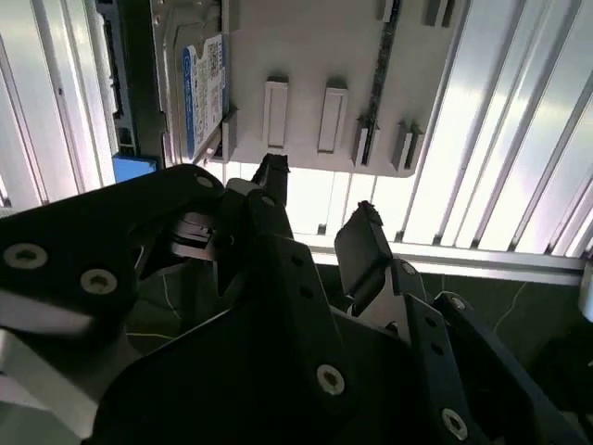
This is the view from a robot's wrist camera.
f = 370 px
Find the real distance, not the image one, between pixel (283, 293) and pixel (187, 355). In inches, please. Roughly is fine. 1 in
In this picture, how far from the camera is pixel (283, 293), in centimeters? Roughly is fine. 8 cm
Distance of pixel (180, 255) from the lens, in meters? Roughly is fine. 0.10 m
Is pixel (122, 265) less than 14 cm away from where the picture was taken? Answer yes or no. Yes
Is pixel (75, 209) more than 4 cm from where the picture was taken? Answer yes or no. Yes
